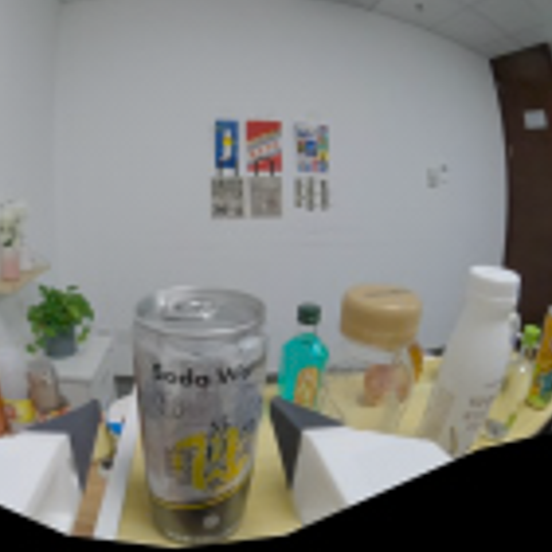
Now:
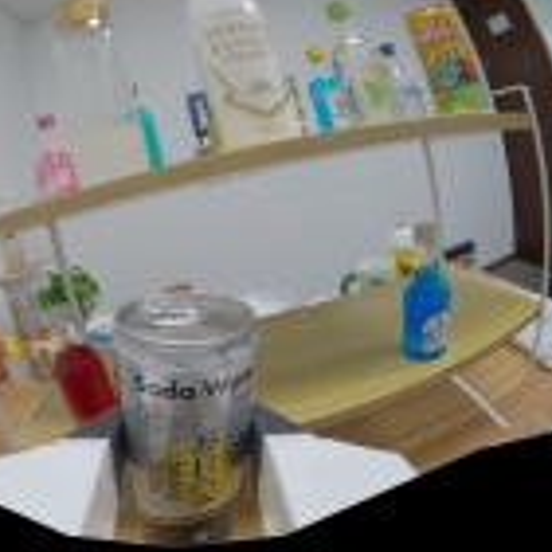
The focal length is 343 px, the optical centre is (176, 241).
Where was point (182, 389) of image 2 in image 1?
moved
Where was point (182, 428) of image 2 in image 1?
moved
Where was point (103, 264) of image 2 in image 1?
[94, 275]
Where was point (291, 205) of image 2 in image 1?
[295, 256]
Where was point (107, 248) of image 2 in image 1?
[101, 260]
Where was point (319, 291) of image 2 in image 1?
hidden
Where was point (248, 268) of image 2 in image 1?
hidden
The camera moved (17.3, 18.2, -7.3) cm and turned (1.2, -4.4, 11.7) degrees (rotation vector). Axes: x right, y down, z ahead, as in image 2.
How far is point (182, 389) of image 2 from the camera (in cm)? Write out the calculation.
Match in image 1: it moved, so can't triangulate
Depth ~ 9.6 cm
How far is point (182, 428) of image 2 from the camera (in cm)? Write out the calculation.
Match in image 1: it moved, so can't triangulate
Depth ~ 9.8 cm
